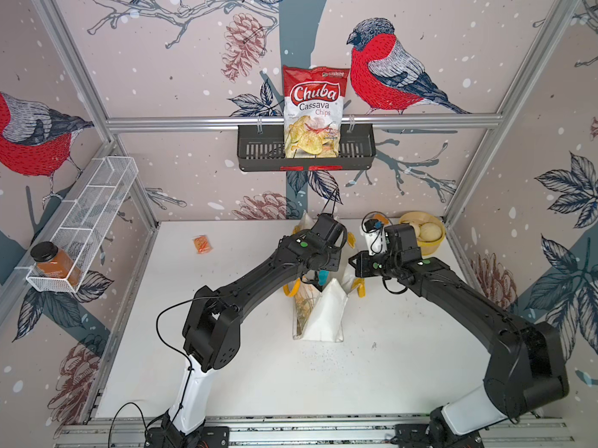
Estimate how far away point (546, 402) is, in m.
0.450
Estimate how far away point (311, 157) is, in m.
0.892
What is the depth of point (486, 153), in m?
1.022
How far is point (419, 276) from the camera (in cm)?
61.1
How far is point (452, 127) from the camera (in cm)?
99.9
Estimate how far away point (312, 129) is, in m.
0.871
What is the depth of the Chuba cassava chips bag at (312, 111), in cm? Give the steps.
Edges: (283, 111), (341, 111)
Physical size ~ 16.5 cm
Size in the image = 341 - 283 = 58 px
Focal length ~ 310 px
Depth = focal length * physical size / size in the image = 310 * 16.5 / 58 = 88.2 cm
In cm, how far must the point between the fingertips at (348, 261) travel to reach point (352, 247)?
4.2
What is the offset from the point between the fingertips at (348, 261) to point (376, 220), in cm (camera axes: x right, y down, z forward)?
5.3, -10.8, -8.8
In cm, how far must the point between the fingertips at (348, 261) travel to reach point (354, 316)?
19.9
